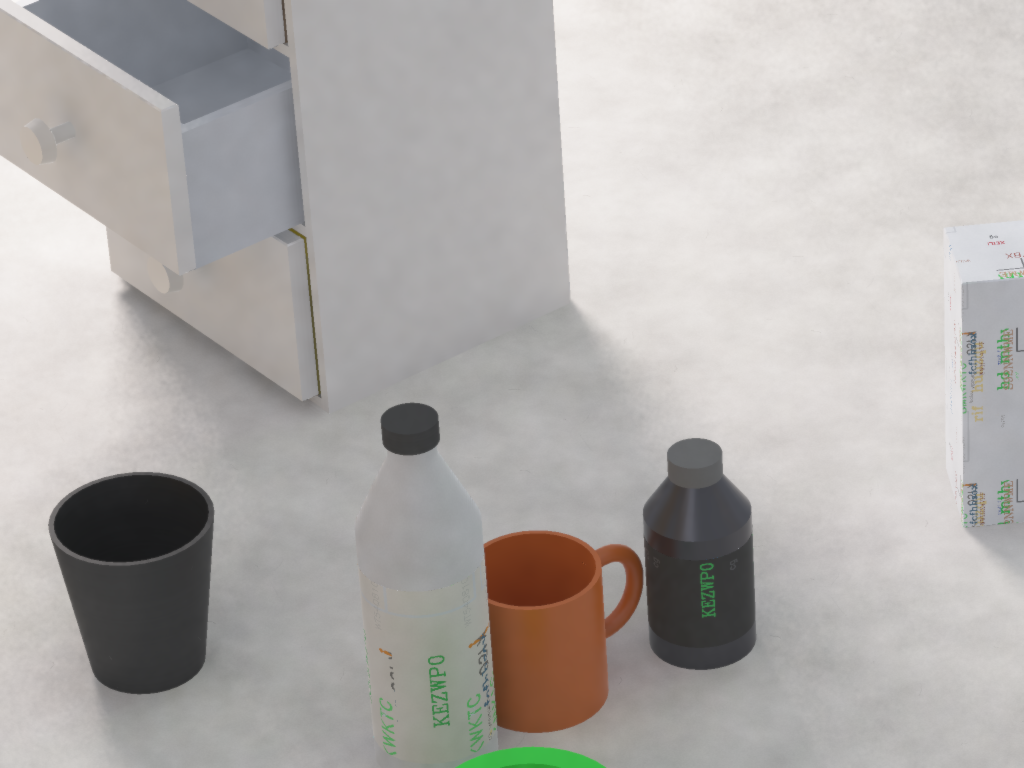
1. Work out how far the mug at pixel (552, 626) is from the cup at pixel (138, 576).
Roughly 0.7 ft in a straight line.
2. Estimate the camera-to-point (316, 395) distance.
It's about 9.4 ft away.
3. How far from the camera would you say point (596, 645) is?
It's about 8.4 ft away.
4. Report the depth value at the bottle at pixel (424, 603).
The camera is 8.1 ft from the bottle at pixel (424, 603).
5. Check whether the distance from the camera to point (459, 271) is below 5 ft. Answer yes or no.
no
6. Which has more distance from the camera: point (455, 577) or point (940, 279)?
The farther one is point (940, 279).
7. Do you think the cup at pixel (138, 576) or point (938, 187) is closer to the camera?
The cup at pixel (138, 576).
